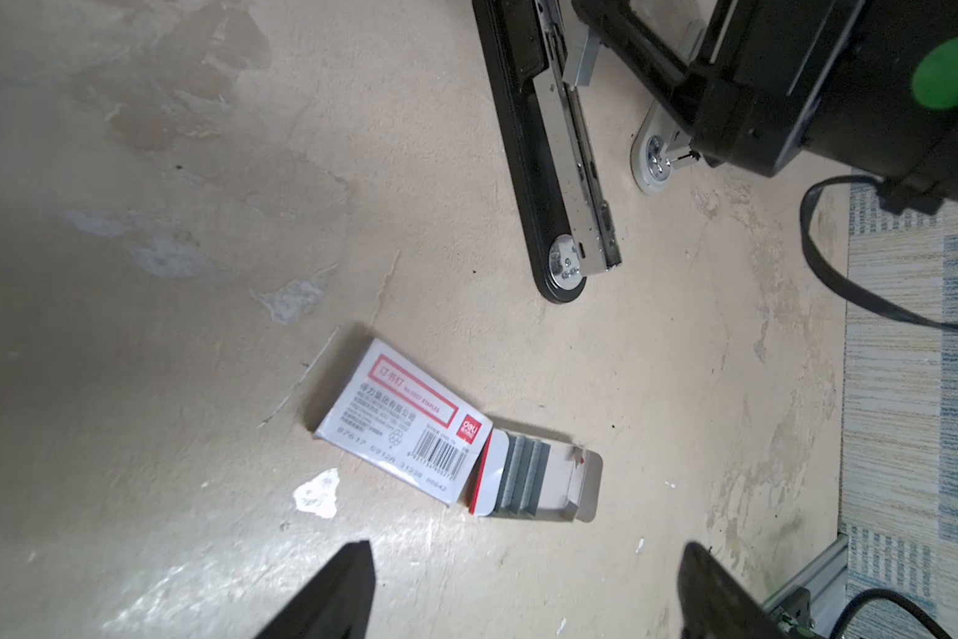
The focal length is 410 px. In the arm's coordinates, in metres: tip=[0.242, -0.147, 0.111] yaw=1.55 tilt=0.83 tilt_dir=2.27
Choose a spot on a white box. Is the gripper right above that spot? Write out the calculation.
White box: at (404, 413)
Going straight down, the gripper lands at: (363, 471)
Offset right in the picture ≈ 0.012 m
Offset up in the picture ≈ 0.022 m
Picture right, in the arm's axes = (cos(yaw), sin(yaw)) = (cos(1.55), sin(1.55)) = (0.021, 1.000)
Picture up, in the arm's axes = (-sin(yaw), cos(yaw)) = (-1.000, 0.021)
Move = offset right · picture right + offset up · picture up = 0.012 · (0.021, 1.000) + 0.022 · (-1.000, 0.021) = (-0.022, 0.012) m
Target = tip + move = (0.242, -0.147) + (-0.022, 0.012) = (0.220, -0.135) m
Length of the move = √((-0.022)² + 0.012²) = 0.025 m
Lined up (within 0.02 m)? 0.025 ≥ 0.02, so no
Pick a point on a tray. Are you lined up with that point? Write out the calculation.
Tray: at (579, 489)
Going straight down, the gripper lands at: (363, 471)
Offset right in the picture ≈ 0.120 m
Offset up in the picture ≈ -0.030 m
Picture right, in the arm's axes = (cos(yaw), sin(yaw)) = (cos(1.55), sin(1.55)) = (0.021, 1.000)
Picture up, in the arm's axes = (-sin(yaw), cos(yaw)) = (-1.000, 0.021)
Move = offset right · picture right + offset up · picture up = 0.120 · (0.021, 1.000) + (-0.030) · (-1.000, 0.021) = (0.033, 0.119) m
Target = tip + move = (0.242, -0.147) + (0.033, 0.119) = (0.275, -0.028) m
Length of the move = √(0.033² + 0.119²) = 0.123 m
Lined up (within 0.02 m)? 0.123 ≥ 0.02, so no
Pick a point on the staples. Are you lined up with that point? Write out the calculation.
Staples: at (521, 478)
Going straight down, the gripper lands at: (363, 471)
Offset right in the picture ≈ 0.078 m
Offset up in the picture ≈ -0.015 m
Picture right, in the arm's axes = (cos(yaw), sin(yaw)) = (cos(1.55), sin(1.55)) = (0.021, 1.000)
Picture up, in the arm's axes = (-sin(yaw), cos(yaw)) = (-1.000, 0.021)
Move = offset right · picture right + offset up · picture up = 0.078 · (0.021, 1.000) + (-0.015) · (-1.000, 0.021) = (0.017, 0.078) m
Target = tip + move = (0.242, -0.147) + (0.017, 0.078) = (0.259, -0.069) m
Length of the move = √(0.017² + 0.078²) = 0.080 m
Lined up (within 0.02 m)? 0.080 ≥ 0.02, so no
